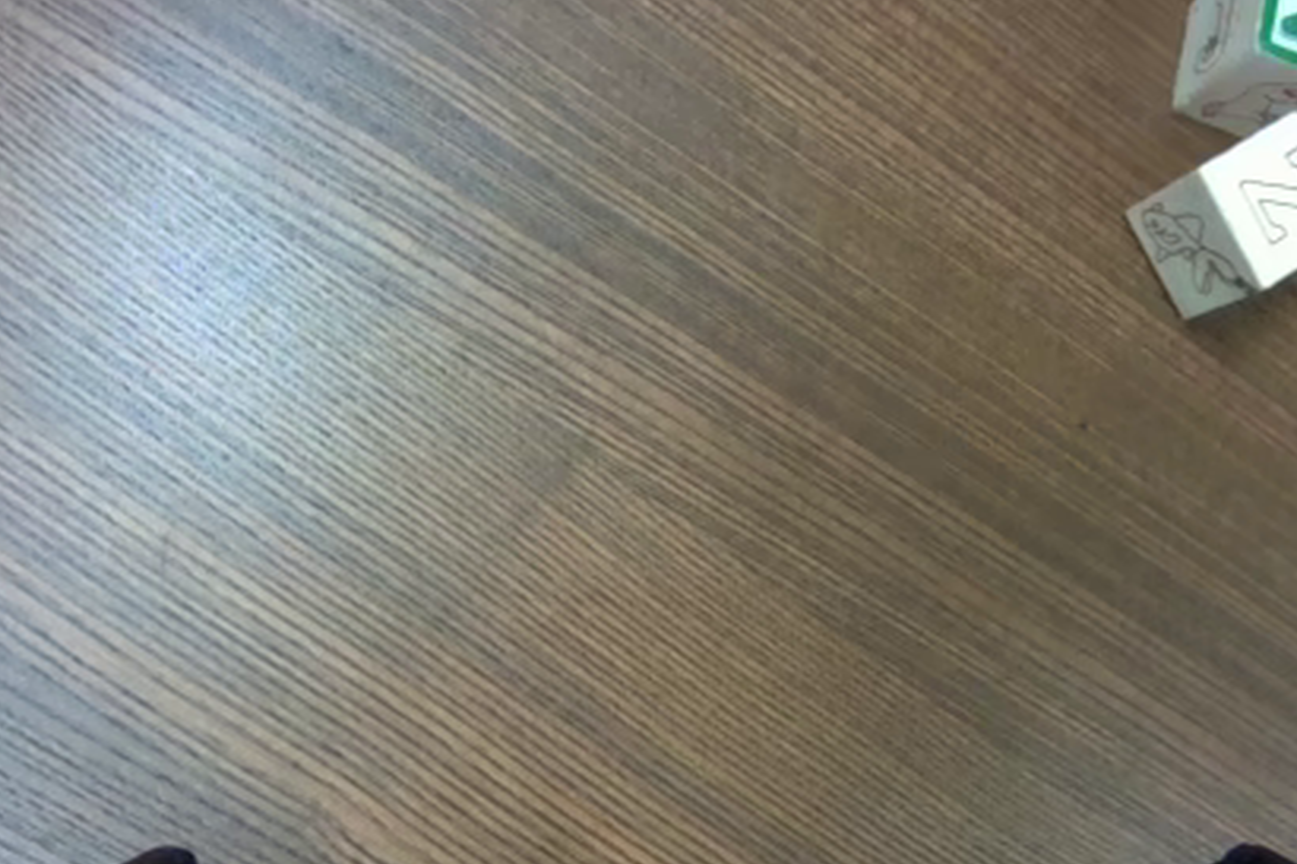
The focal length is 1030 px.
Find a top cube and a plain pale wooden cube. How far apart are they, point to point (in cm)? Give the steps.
Top cube: at (1289, 20), depth: about 22.6 cm
Plain pale wooden cube: at (1254, 216), depth: about 22.4 cm
Gap across the image: about 4.5 cm
Depth gap = 22.6 - 22.4 = 0.2 cm
Total distance = sqrt(gap across the image^2 + depth gap^2) = sqrt(4.5^2 + 0.2^2) = 4.5 cm
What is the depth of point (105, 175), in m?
0.211
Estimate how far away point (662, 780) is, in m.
0.225
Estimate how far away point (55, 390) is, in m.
0.207
